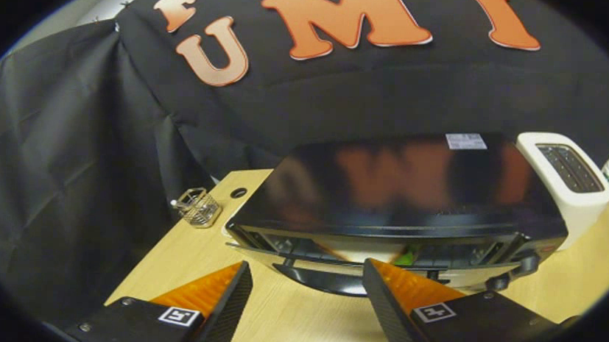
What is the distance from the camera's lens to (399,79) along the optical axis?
1.676ft

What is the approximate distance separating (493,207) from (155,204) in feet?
3.822

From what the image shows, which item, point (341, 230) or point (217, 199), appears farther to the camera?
point (217, 199)

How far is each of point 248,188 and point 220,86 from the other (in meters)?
0.408

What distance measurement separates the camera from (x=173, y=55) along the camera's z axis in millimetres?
711

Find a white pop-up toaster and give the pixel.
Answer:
(569, 176)

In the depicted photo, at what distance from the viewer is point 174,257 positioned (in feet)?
1.738

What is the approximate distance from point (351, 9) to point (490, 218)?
1.824ft

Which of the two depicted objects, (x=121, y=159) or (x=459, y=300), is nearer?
(x=459, y=300)

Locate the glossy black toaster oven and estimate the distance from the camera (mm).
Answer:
(400, 191), 234 mm

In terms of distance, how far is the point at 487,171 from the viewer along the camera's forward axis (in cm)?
21.3

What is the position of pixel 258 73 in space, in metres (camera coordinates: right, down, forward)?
(-0.134, -0.332, 0.648)

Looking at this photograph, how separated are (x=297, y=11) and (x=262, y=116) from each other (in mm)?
395

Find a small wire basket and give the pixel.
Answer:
(197,207)

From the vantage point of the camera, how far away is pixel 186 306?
0.270 ft

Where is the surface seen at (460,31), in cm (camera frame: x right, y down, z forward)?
(34.8, -36.9, 36.6)

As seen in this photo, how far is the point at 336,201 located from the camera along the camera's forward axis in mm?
250

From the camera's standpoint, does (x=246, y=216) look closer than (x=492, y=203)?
No

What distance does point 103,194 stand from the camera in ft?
2.405

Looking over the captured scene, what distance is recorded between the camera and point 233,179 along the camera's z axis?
0.831 m
